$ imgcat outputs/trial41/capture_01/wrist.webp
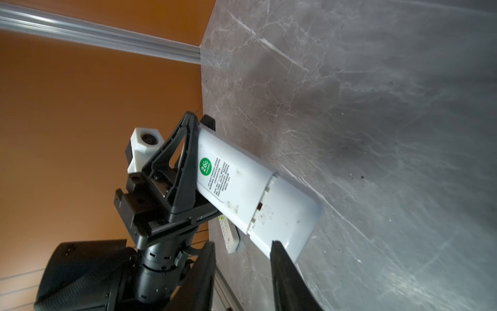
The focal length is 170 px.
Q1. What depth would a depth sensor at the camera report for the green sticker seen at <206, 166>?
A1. Approx. 0.155 m.

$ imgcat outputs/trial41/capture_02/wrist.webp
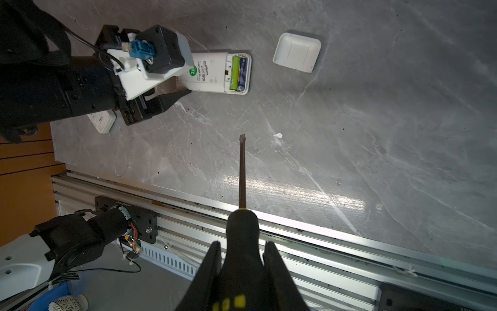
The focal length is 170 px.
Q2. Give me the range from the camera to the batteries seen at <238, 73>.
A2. Approx. 0.256 m.

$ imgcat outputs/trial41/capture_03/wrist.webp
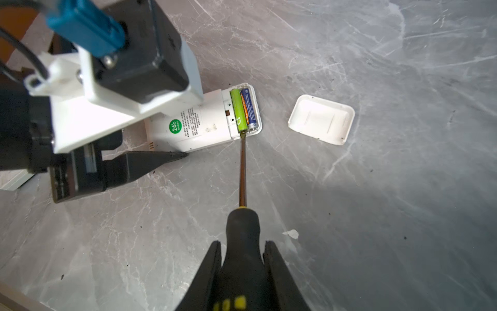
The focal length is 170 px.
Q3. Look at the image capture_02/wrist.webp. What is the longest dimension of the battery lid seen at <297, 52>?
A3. Approx. 0.056 m.

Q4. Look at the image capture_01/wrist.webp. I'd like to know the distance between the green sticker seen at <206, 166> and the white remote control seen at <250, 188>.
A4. Approx. 0.047 m.

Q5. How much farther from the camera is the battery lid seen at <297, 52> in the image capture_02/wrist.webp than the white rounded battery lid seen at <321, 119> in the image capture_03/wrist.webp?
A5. 0.055 m.

